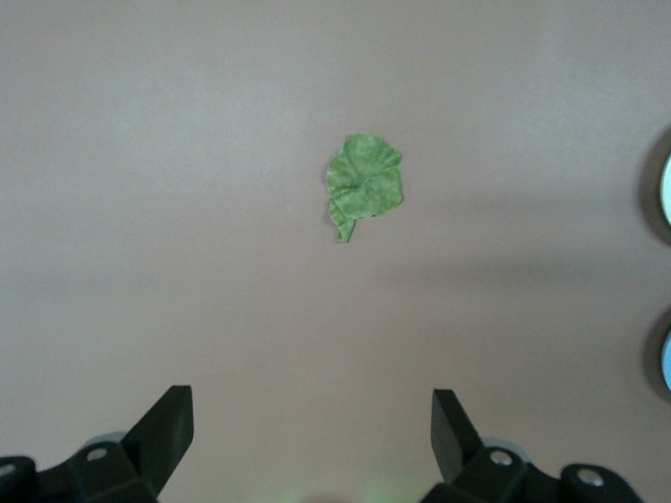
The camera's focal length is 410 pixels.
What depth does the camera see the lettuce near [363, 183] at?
0.559 metres.
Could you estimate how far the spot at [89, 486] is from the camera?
0.092 metres.
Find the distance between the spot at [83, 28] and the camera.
0.543 metres.
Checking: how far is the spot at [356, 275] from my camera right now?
0.589 metres.
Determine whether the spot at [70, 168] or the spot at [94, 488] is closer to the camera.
The spot at [94, 488].
